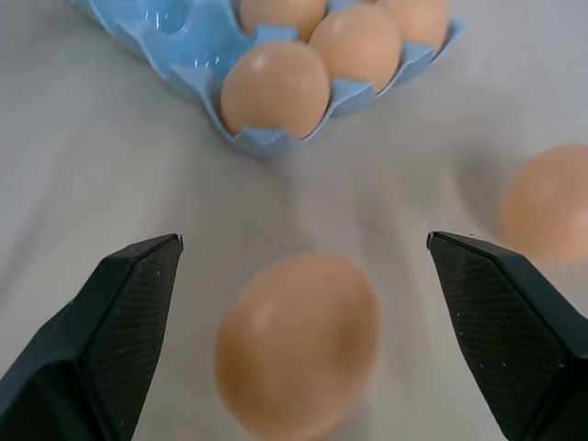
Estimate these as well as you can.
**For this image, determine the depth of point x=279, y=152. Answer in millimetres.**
About 172 mm from the camera.

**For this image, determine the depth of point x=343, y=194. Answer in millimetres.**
About 165 mm from the camera.

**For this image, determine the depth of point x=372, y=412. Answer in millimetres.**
About 101 mm from the camera.

